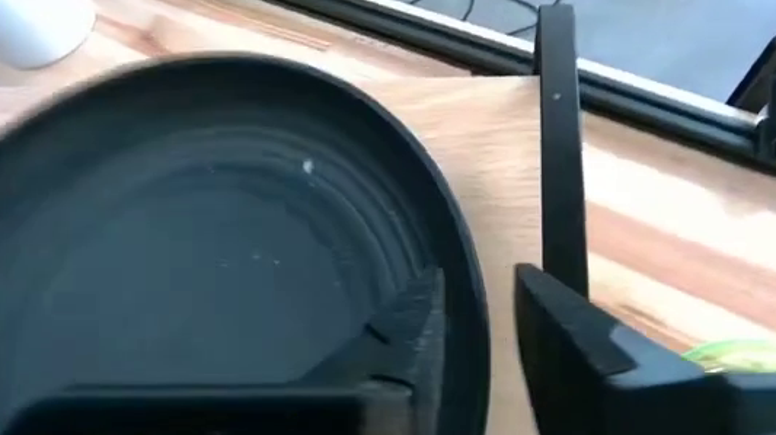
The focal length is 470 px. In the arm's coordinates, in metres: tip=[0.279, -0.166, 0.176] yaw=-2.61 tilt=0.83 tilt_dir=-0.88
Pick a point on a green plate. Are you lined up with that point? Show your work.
Green plate: pixel (737, 355)
Going straight down, the gripper lands at: (490, 320)
Offset right in the image ≈ 0.131 m
Offset up in the image ≈ 0.010 m (measured in the arm's xy plane; from this camera angle, the point appears below the landing spot)
Image right, in the arm's axes = (cos(yaw), sin(yaw)) = (cos(-2.61), sin(-2.61)) = (-0.862, -0.507)
Image up, in the arm's axes = (-sin(yaw), cos(yaw)) = (0.507, -0.862)
Move = offset right · image right + offset up · image up = 0.131 · (-0.862, -0.507) + 0.010 · (0.507, -0.862) = (-0.108, -0.075) m
Goal = tip + move = (0.279, -0.166) + (-0.108, -0.075) = (0.171, -0.241) m
Distance to move = √((-0.108)² + (-0.075)²) = 0.131 m
Lined up (within 0.02 m)? 0.131 ≥ 0.02, so no
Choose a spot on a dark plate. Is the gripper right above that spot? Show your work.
Dark plate: pixel (210, 208)
Going straight down, the gripper lands at: (490, 320)
Offset right in the image ≈ -0.097 m
Offset up in the image ≈ 0.041 m
Image right, in the arm's axes = (cos(yaw), sin(yaw)) = (cos(-2.61), sin(-2.61)) = (-0.862, -0.507)
Image up, in the arm's axes = (-sin(yaw), cos(yaw)) = (0.507, -0.862)
Move = offset right · image right + offset up · image up = -0.097 · (-0.862, -0.507) + 0.041 · (0.507, -0.862) = (0.104, 0.014) m
Goal = tip + move = (0.279, -0.166) + (0.104, 0.014) = (0.383, -0.152) m
Distance to move = √(0.104² + 0.014²) = 0.105 m
Lined up (within 0.02 m)? 0.105 ≥ 0.02, so no
